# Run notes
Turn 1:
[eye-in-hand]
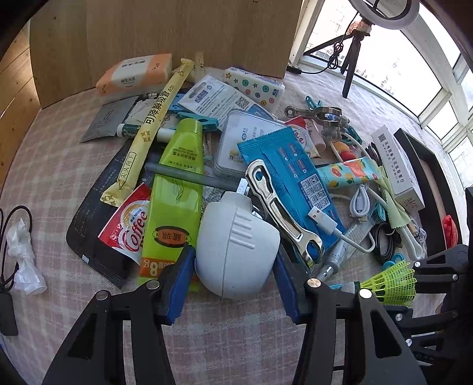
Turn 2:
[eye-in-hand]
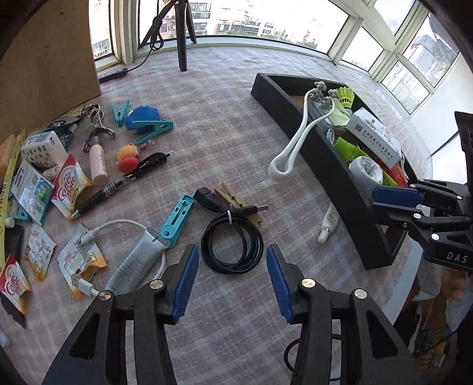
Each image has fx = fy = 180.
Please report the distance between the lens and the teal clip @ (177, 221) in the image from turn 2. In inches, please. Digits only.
6.0
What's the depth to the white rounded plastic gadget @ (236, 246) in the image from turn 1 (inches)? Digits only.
3.8
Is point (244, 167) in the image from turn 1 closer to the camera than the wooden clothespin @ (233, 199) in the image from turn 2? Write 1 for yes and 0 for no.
1
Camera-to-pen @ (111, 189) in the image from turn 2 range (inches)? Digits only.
6.3
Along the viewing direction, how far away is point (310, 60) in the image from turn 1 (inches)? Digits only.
13.8
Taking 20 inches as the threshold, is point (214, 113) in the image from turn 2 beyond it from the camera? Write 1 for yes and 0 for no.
0
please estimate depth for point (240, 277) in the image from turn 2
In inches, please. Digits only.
6.5
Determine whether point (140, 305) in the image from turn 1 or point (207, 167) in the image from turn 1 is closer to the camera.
point (140, 305) in the image from turn 1
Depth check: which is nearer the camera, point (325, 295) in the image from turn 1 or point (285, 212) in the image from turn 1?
point (325, 295) in the image from turn 1
